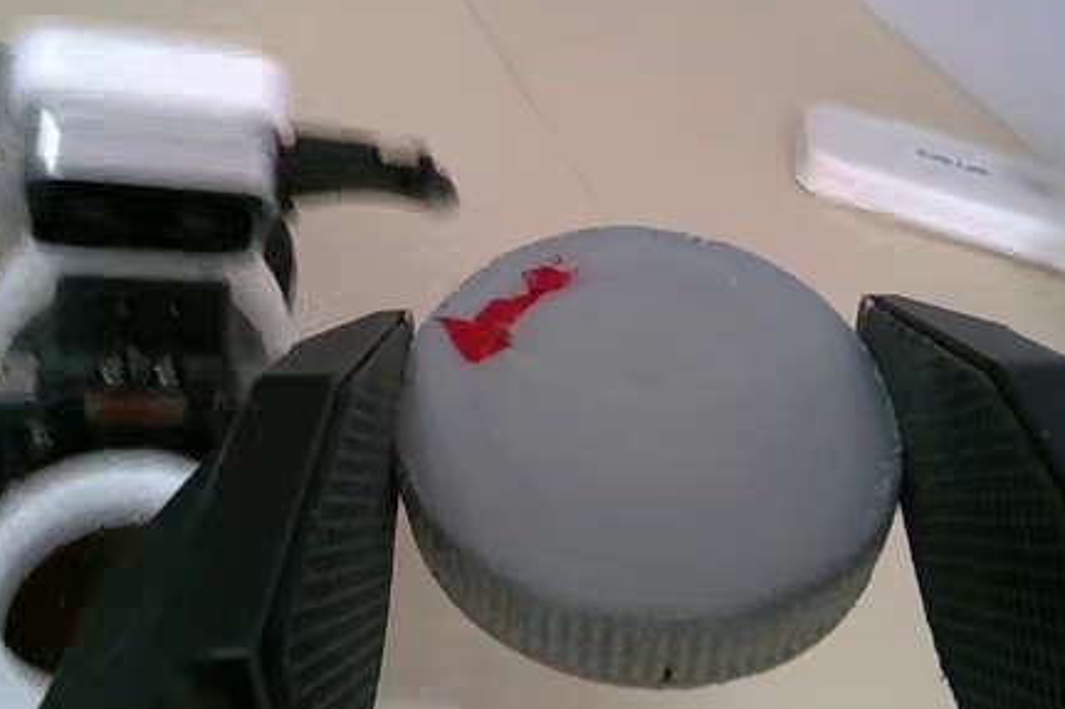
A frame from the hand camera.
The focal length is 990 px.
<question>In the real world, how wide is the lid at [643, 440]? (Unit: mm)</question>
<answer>Something like 46 mm.</answer>
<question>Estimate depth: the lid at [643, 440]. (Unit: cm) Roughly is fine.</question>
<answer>Maybe 9 cm.</answer>
